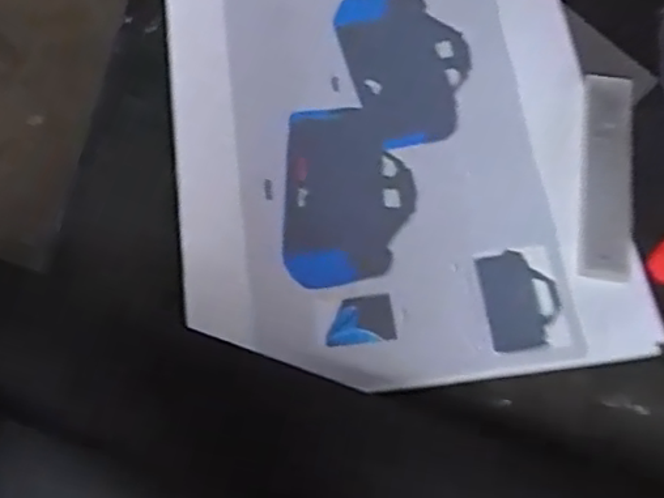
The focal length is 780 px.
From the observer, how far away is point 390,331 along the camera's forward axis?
0.370 metres

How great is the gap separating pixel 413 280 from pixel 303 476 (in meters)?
0.108

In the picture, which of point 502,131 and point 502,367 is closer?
point 502,367

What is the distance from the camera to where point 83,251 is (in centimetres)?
36.4

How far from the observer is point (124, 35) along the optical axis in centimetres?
43.0

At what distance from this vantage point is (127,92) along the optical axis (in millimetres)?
411

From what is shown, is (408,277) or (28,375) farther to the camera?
(408,277)

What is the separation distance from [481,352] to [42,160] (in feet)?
4.298

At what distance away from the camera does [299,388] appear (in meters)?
0.326

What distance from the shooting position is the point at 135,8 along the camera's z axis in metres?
0.441

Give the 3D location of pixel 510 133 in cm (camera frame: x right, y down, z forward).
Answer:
(9.3, -6.0, 40.5)

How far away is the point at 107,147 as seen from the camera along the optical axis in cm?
40.4

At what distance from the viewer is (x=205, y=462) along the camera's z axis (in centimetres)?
32.9

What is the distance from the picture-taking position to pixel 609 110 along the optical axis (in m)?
0.404

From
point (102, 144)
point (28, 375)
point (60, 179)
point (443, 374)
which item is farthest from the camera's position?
point (60, 179)

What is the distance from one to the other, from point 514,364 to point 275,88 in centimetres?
18.7

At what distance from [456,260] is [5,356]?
0.211 metres

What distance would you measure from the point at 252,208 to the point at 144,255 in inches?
2.31

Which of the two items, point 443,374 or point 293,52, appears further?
point 293,52

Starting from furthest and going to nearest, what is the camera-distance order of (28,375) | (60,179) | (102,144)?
(60,179)
(102,144)
(28,375)

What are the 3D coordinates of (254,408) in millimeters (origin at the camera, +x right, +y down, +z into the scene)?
(-33, 67, 328)

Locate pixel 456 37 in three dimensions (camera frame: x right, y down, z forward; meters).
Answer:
(0.069, -0.117, 0.424)

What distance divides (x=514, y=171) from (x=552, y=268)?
0.054m
